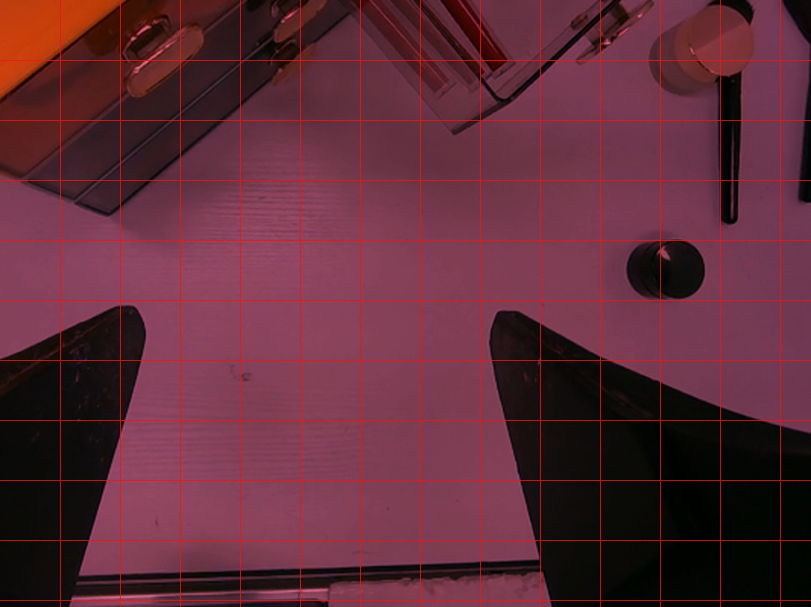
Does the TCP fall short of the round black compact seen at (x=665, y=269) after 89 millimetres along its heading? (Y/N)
Y
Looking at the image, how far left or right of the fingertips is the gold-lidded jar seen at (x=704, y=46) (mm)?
278 millimetres right
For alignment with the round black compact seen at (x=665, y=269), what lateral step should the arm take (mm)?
248 millimetres right
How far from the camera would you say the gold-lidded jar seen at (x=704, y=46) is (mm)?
441 millimetres
